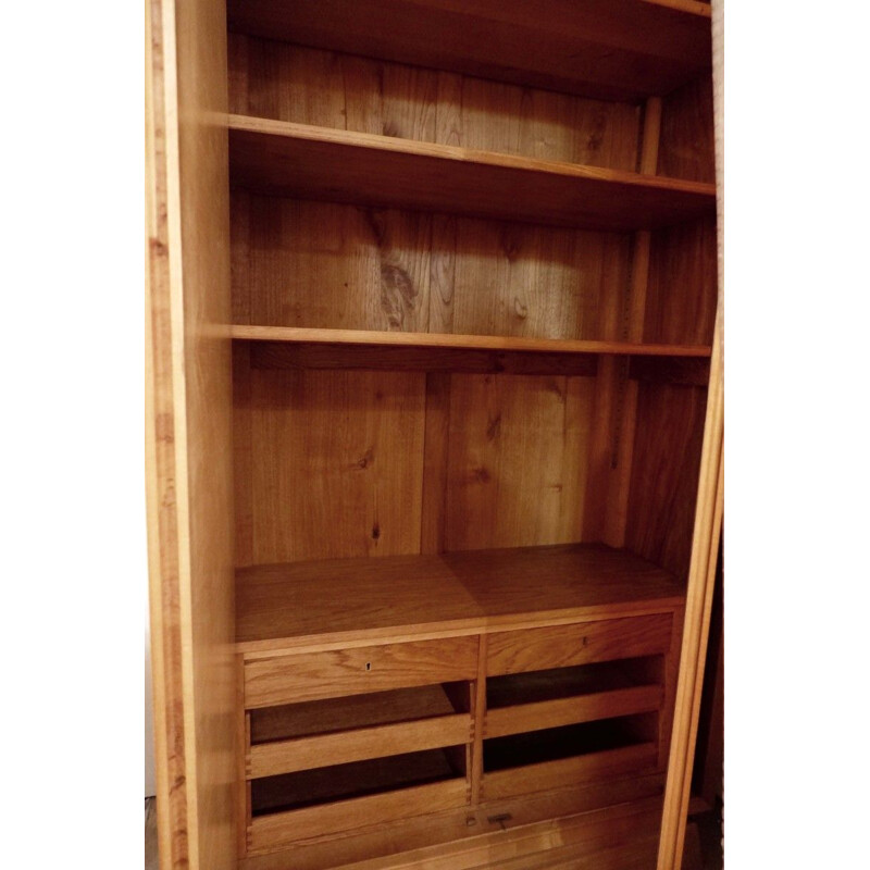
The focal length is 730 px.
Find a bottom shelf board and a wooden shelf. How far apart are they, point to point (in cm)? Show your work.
Bottom shelf board: pixel (442, 593), depth ≈ 155.1 cm
Wooden shelf: pixel (454, 179), depth ≈ 144.6 cm
Gap across the image ≈ 84.3 cm
Depth gap = 155.1 − 144.6 = 10.5 cm
Straight-line distance = √(gap across the image² + depth gap²) = √(84.3² + 10.5²) = 85.0 cm
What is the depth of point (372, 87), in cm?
154.6
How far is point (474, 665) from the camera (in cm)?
146.2
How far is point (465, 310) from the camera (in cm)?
170.8
